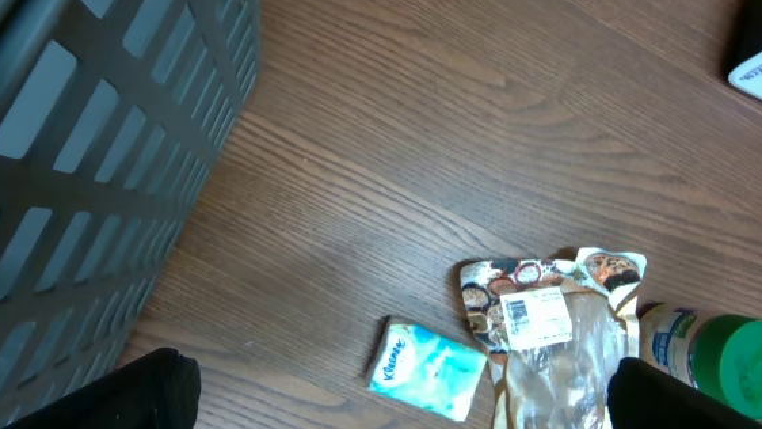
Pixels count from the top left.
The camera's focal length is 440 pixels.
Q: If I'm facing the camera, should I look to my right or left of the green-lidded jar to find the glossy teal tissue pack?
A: right
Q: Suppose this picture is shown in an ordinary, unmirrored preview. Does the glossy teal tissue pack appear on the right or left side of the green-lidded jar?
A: left
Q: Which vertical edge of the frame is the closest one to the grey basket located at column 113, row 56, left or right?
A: left
